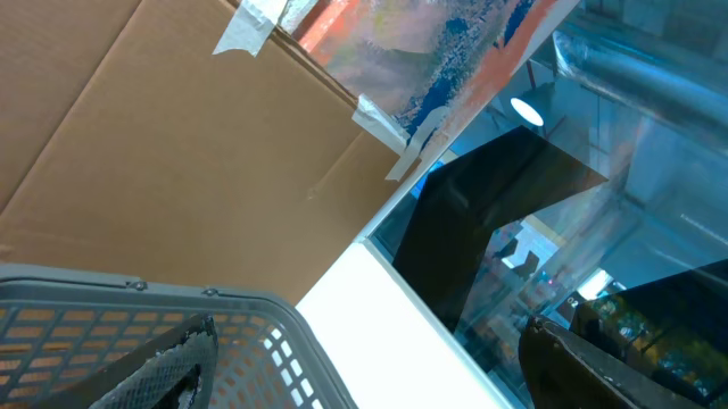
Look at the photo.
[request] Estimate the distance from the camera to point [629, 315]. Round it.
[reply] 62 centimeters.
[request] Is the separation between point [34, 36] and the camera under 20 centimeters? (yes/no)
[reply] No.
[request] Are the camera and point [428, 391] less than 40 centimeters apart? (yes/no)
[reply] No.
[request] Estimate the camera's range to point [288, 57]. Round it.
[reply] 50 centimeters.
